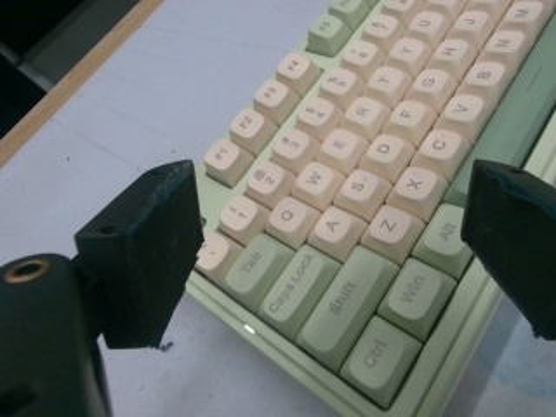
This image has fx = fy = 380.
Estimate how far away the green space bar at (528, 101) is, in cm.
13.5
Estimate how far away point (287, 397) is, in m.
0.146
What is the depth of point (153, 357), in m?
0.175
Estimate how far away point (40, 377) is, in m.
0.050
